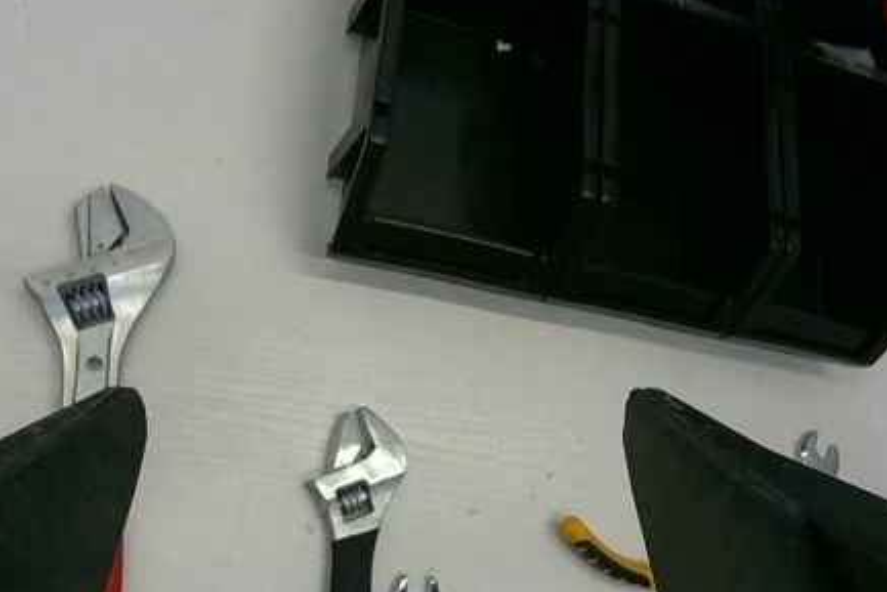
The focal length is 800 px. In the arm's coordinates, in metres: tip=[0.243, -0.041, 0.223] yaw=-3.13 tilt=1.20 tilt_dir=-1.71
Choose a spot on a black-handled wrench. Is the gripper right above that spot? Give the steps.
Black-handled wrench: pixel (369, 457)
Going straight down, the gripper lands at: (212, 491)
Error right in the picture ≈ 0.072 m
Error up in the picture ≈ 0.018 m
Picture right, in the arm's axes = (cos(yaw), sin(yaw)) = (cos(-3.13), sin(-3.13)) = (-1.000, -0.012)
Picture up, in the arm's axes = (-sin(yaw), cos(yaw)) = (0.012, -1.000)
Move = error right · picture right + error up · picture up = 0.072 · (-1.000, -0.012) + 0.018 · (0.012, -1.000) = (-0.072, -0.019) m
New position = tip + move = (0.243, -0.041) + (-0.072, -0.019) = (0.171, -0.060) m
Length of the move = √((-0.072)² + (-0.019)²) = 0.074 m
Lined up (within 0.02 m)? 0.074 ≥ 0.02, so no
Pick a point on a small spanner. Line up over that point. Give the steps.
Small spanner: pixel (95, 296)
Going straight down, the gripper lands at: (212, 491)
Error right in the picture ≈ -0.059 m
Error up in the picture ≈ 0.083 m
Picture right, in the arm's axes = (cos(yaw), sin(yaw)) = (cos(-3.13), sin(-3.13)) = (-1.000, -0.012)
Picture up, in the arm's axes = (-sin(yaw), cos(yaw)) = (0.012, -1.000)
Move = error right · picture right + error up · picture up = -0.059 · (-1.000, -0.012) + 0.083 · (0.012, -1.000) = (0.060, -0.082) m
New position = tip + move = (0.243, -0.041) + (0.060, -0.082) = (0.303, -0.123) m
Length of the move = √(0.060² + (-0.082)²) = 0.102 m
Lined up before the move (within 0.02 m)? 0.102 ≥ 0.02, so no
